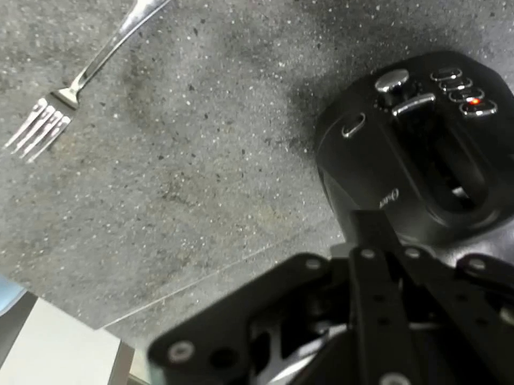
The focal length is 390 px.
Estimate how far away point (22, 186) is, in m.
0.348
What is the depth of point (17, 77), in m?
0.292
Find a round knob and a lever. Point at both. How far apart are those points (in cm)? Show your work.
Round knob: at (392, 80), depth ≈ 27.4 cm
Lever: at (413, 105), depth ≈ 26.7 cm
Gap in the image plane ≈ 2.2 cm
Depth gap = 27.4 - 26.7 = 0.7 cm
Distance = √(gap in the image plane² + depth gap²) = √(2.2² + 0.7²) = 2.3 cm
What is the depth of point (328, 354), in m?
0.087
